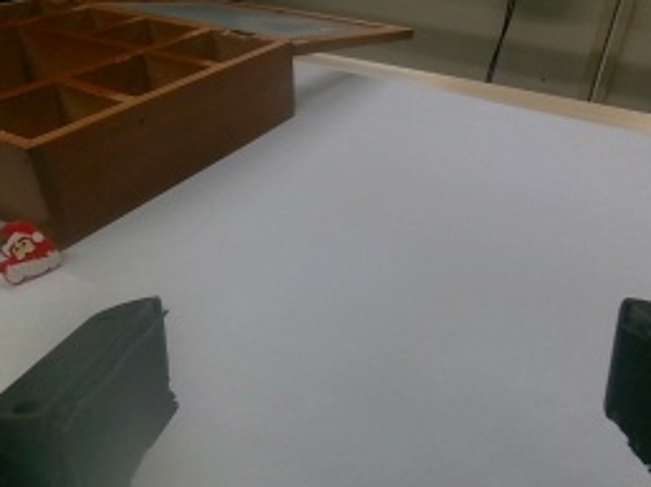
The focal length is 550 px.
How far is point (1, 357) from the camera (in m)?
0.203
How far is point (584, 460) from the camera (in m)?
0.169
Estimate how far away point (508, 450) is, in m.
0.172
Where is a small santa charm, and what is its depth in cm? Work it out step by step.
Pixel: (26, 253)
Endpoints: (13, 223), (34, 277)
Size in pixels = sqrt((34 - 13)^2 + (277 - 223)^2) = 58 px
True size: about 2.4 cm
Distance from the camera = focal length * true size / size in pixels = 550 * 2.4 / 58 = 22.8 cm
